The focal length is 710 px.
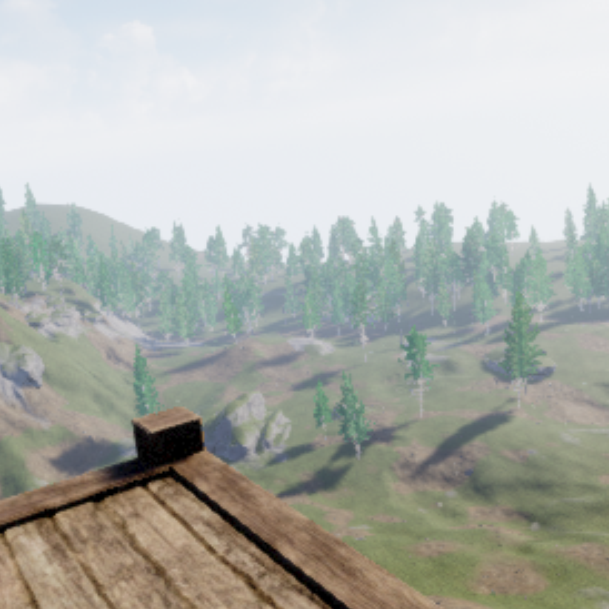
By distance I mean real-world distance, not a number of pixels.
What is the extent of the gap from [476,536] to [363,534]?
1025 centimetres

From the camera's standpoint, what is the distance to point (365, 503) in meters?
78.6

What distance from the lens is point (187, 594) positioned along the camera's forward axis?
2.71m

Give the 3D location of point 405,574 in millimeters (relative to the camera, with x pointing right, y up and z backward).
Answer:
(7871, -22646, -61224)

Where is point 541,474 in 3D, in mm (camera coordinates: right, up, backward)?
(24697, -18475, -81159)

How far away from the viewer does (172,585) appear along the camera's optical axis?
2.79 m

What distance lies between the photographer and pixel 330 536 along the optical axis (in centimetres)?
296

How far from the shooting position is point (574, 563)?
203ft

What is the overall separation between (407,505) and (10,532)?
79.5 m

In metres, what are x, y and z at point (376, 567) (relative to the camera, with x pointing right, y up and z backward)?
(0.24, -0.99, -2.72)

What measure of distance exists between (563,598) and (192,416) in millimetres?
60327

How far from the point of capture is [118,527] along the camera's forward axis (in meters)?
3.25

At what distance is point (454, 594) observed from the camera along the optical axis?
189 feet

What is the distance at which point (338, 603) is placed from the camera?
253 cm

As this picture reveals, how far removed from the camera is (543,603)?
56023 mm

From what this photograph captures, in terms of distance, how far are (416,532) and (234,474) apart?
234 ft
